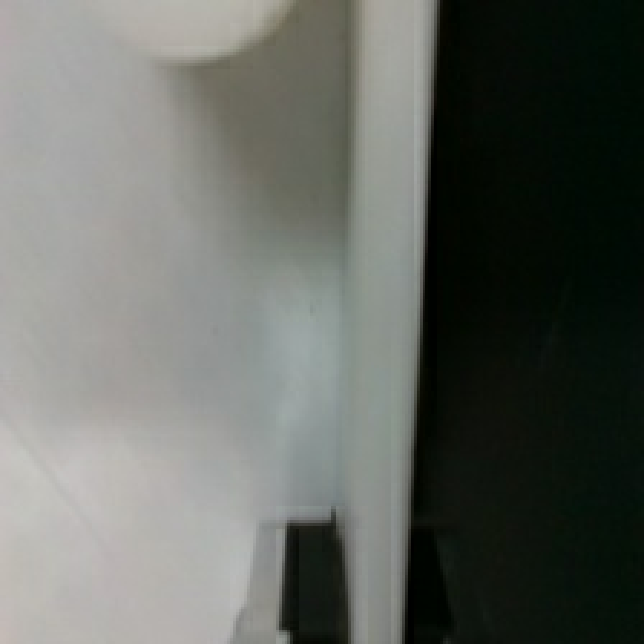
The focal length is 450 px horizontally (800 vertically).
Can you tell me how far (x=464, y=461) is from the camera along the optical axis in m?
0.10

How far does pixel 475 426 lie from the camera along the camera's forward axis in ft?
0.30

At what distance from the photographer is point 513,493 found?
9.6 centimetres

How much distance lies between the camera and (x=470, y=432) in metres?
0.09

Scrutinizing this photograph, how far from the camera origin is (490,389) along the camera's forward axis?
0.298ft

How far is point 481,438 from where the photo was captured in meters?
0.09

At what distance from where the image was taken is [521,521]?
0.318ft

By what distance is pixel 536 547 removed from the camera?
0.10 metres
